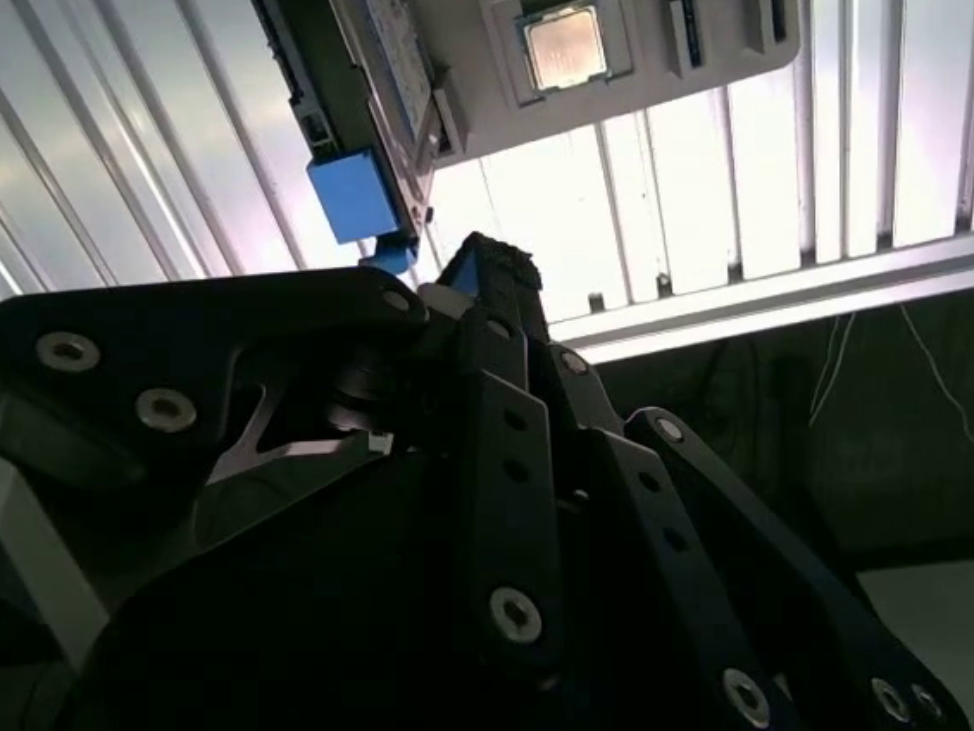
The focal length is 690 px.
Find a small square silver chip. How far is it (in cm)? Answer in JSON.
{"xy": [566, 47], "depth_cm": 31.2}
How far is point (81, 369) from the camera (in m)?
0.07
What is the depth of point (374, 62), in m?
0.21
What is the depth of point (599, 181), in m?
0.37
